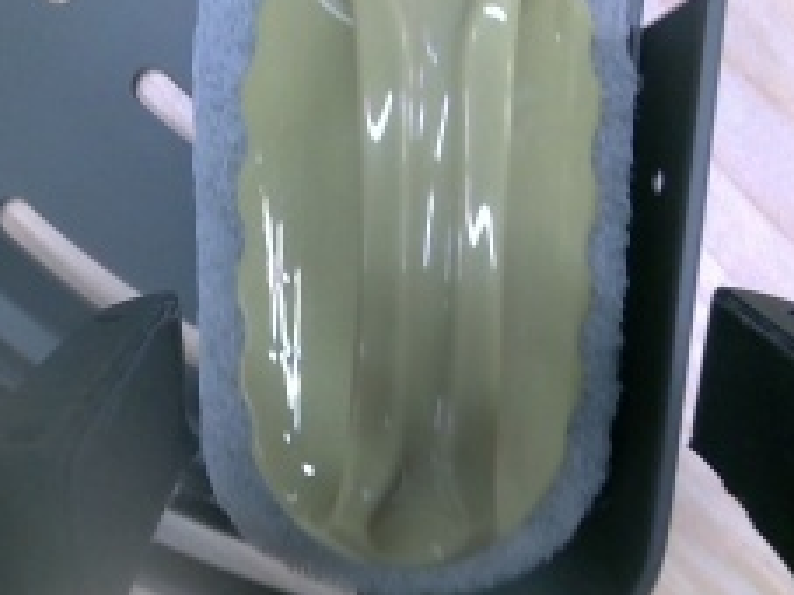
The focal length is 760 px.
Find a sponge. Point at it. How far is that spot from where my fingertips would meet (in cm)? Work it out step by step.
Where the fingertips would meet: at (436, 337), depth ≈ 11.2 cm
Sponge: at (407, 337), depth ≈ 12.2 cm
Forward = object depth - fingertip depth = 12.2 - 11.2 = 1.0 cm
Right of the fingertips ≈ -0.4 cm
Down from the fingertips ≈ 0.1 cm
Straight-line distance = √(forward² + right² + down²) = √(1.0² + (-0.4)² + 0.1²) = 1.1 cm
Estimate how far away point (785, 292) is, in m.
0.166
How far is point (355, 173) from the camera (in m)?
0.120
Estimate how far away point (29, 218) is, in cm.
16.2
